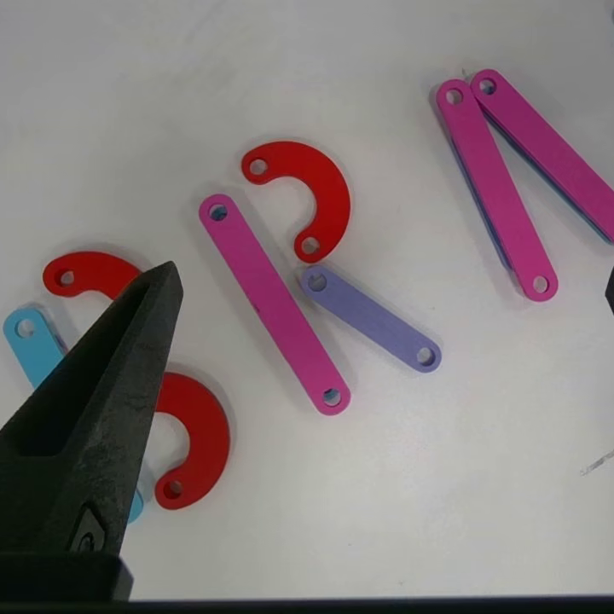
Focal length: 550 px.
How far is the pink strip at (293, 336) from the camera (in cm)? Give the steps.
Actual size ≈ 13.1 cm
Opposite edges: (208, 198), (340, 411)
Apparent size = √((340 − 208)² + (411 − 198)²) = 251 px
Distance from the camera = focal length × actual size ÷ apparent size = 550 × 13.1 ÷ 251 = 28.7 cm
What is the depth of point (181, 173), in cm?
29.4
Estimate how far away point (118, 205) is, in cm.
29.0
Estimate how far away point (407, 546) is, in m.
0.30
